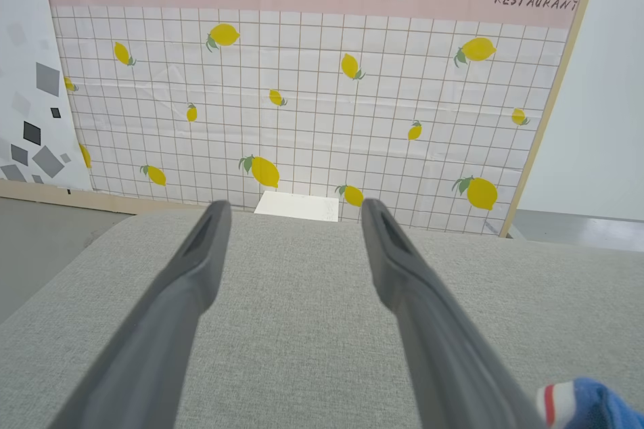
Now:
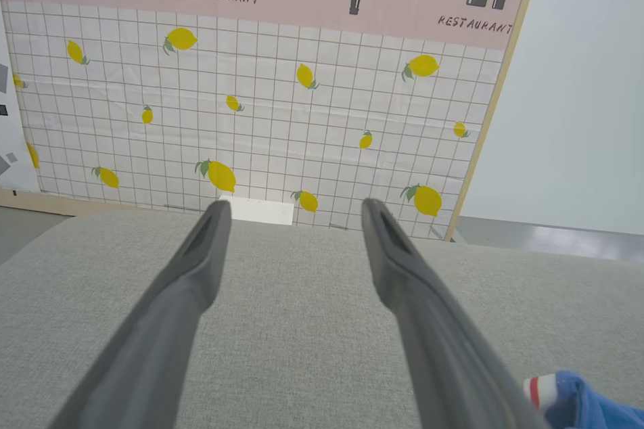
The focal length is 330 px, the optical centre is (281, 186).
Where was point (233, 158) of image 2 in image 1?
[276, 154]
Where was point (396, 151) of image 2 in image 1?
[447, 142]
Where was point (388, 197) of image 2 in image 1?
[439, 190]
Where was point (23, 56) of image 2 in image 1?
[73, 60]
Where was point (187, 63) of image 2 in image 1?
[230, 59]
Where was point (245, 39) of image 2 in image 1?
[288, 31]
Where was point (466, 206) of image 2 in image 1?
[524, 199]
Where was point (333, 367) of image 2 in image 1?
hidden
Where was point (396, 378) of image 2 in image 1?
hidden
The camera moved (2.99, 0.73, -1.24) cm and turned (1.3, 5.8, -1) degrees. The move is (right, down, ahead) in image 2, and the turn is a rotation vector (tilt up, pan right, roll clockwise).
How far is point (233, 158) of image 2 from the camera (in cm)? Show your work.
Match in image 1: (276, 154)
Lens distortion: small
Without the rotation = (276, 154) rotated by (-1.3, -5.8, 1) degrees = (243, 161)
Parallax in x = 243 − 233 = 10 px
Pixels from centre = 243 − 281 = -38 px
Depth = (focal length × move right − pixels from centre × move ahead) ÷ parallax = (330 × 2.99 − (-38) × (-1.24)) ÷ 10 = (986.7 − 47.12) ÷ 10 = 939.58 ÷ 10 = 94.0 cm
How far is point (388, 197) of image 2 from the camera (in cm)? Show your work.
Match in image 1: (439, 190)
Lens distortion: small
Without the rotation = (439, 190) rotated by (-1.3, -5.8, 1) degrees = (400, 200)
Parallax in x = 400 − 388 = 12 px
Pixels from centre = 400 − 281 = 119 px
Depth = (focal length × move right − pixels from centre × move ahead) ÷ parallax = (330 × 2.99 − 119 × (-1.24)) ÷ 12 = (986.7 − (-147.56)) ÷ 12 = 1134.26 ÷ 12 = 94.5 cm
